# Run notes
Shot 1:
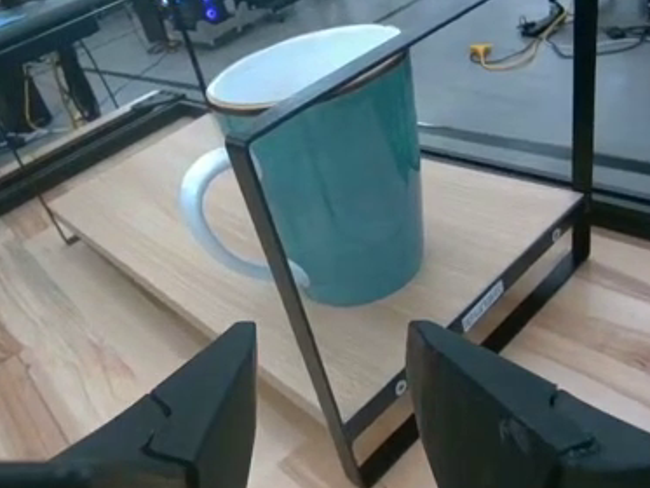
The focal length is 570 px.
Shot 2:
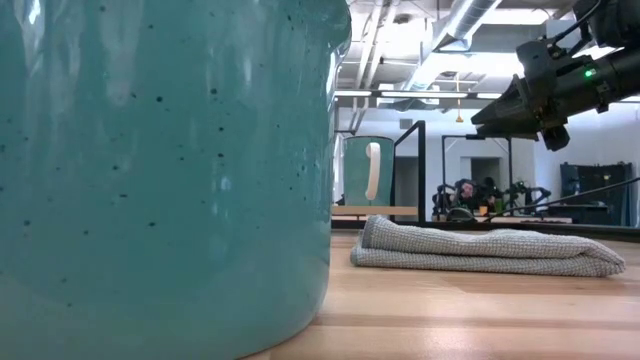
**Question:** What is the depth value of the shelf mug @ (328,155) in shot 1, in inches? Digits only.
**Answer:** 9.8

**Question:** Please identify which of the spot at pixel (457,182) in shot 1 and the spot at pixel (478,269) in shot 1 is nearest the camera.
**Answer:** spot at pixel (478,269) in shot 1

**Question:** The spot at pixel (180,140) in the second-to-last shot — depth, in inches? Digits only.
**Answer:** 22.1

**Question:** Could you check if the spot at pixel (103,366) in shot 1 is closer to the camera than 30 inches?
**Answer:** yes

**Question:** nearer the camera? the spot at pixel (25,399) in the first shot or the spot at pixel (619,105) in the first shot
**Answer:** spot at pixel (25,399) in the first shot

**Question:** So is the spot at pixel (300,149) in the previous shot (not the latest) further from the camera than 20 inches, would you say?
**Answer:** no

